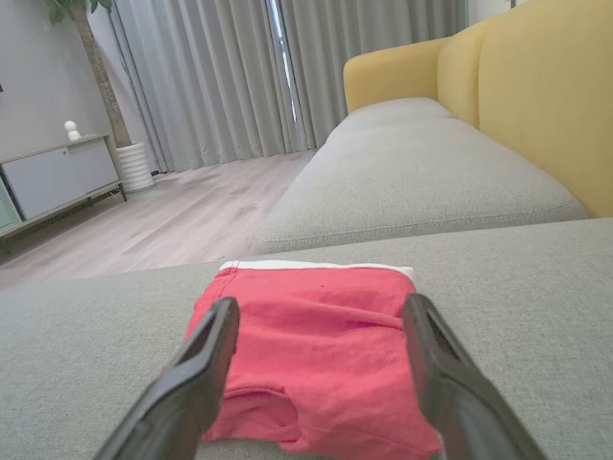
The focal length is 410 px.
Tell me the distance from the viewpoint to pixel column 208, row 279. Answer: Estimated at 0.456m.
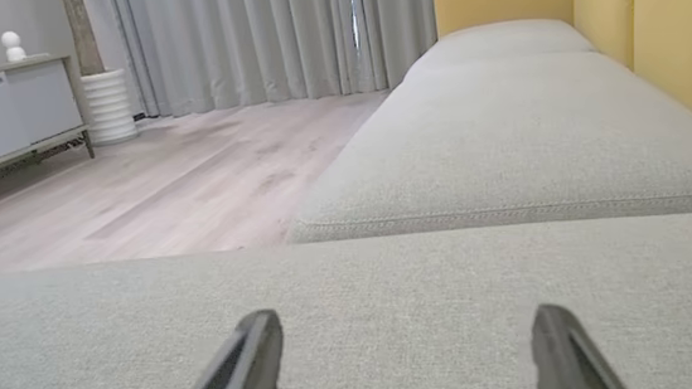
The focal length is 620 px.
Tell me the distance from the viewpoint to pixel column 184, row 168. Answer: Estimated at 2.680m.
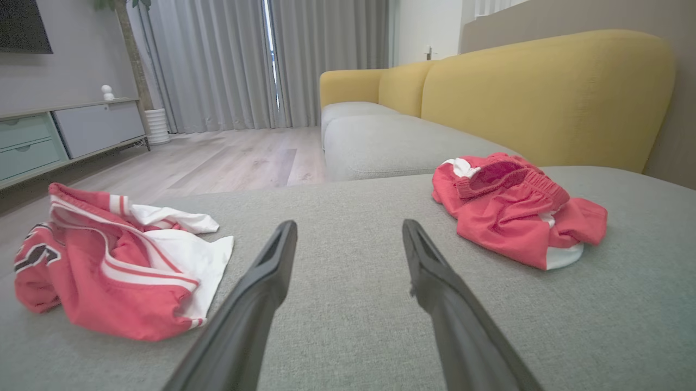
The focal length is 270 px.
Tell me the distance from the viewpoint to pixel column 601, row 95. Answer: Estimated at 0.640m.
